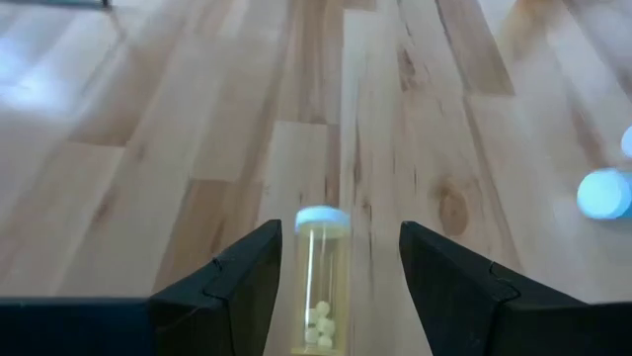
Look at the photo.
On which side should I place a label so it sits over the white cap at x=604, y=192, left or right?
right
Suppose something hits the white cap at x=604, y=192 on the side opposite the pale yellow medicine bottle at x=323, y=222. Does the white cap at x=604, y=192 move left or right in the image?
left
